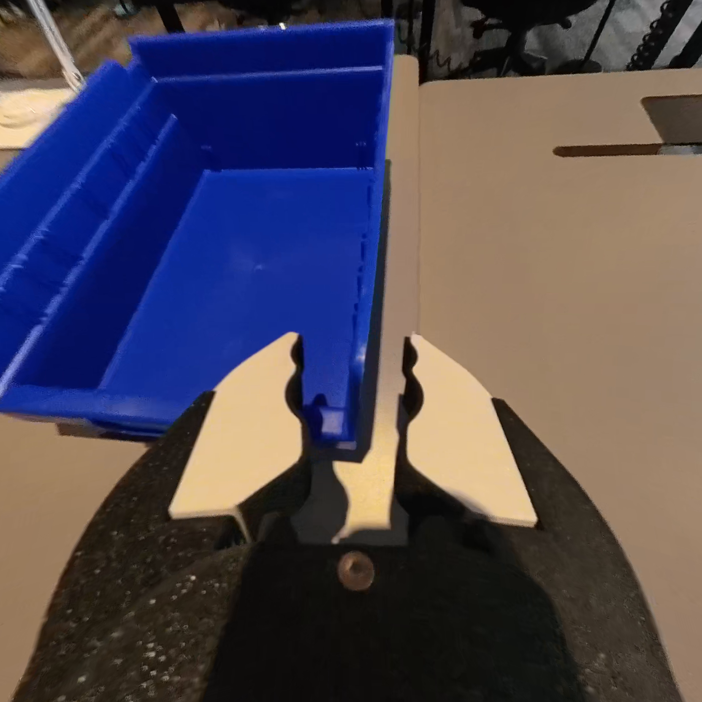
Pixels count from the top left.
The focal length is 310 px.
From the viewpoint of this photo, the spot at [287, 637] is 4.1 centimetres away.
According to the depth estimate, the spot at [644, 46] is 139.3 centimetres from the camera.
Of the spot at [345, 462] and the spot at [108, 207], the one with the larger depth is the spot at [108, 207].
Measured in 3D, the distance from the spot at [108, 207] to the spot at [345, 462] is 25.5 centimetres.
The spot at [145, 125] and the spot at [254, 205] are 9.9 centimetres apart.
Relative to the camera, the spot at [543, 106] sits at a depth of 38.8 centimetres.
